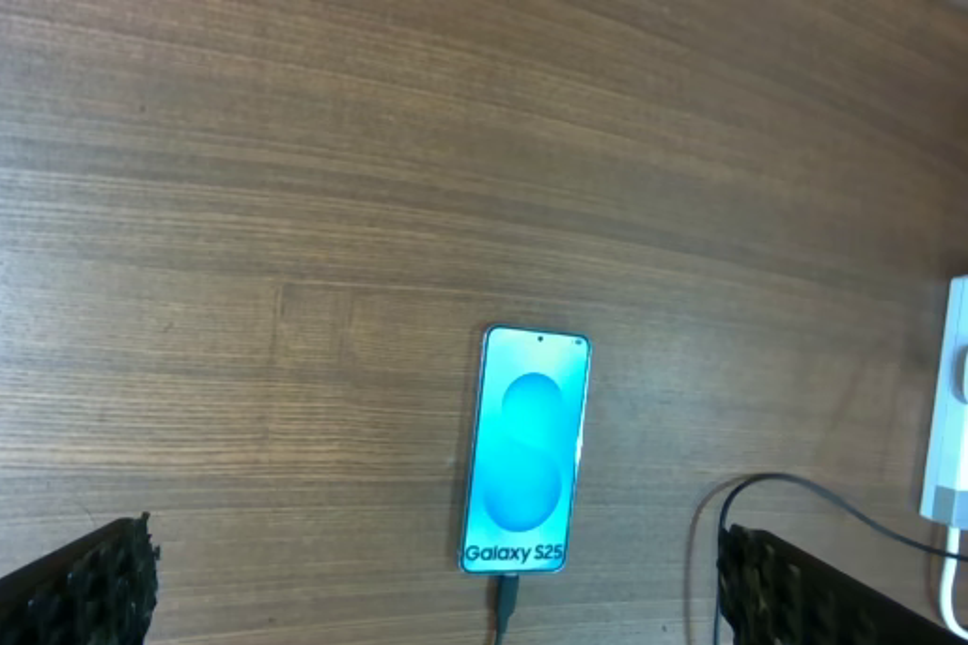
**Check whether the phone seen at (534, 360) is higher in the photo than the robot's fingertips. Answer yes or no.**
yes

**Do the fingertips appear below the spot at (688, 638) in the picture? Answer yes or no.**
no

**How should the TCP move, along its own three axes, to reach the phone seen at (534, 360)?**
right by 5.0 centimetres / down by 9.8 centimetres / forward by 25.1 centimetres

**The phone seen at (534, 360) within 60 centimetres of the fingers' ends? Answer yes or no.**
yes

